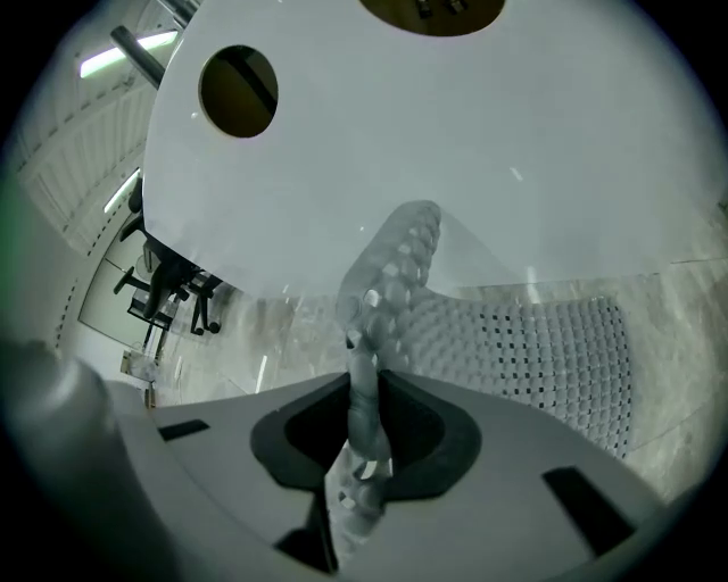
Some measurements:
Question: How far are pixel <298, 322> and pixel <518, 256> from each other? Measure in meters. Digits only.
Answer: 0.603

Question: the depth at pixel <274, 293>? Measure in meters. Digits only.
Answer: 0.626

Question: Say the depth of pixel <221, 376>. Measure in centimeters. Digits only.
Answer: 65.5

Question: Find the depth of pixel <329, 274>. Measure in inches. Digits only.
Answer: 16.1

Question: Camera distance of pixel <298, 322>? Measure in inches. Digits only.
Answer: 21.7

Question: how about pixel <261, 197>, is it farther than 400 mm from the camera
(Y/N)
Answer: N

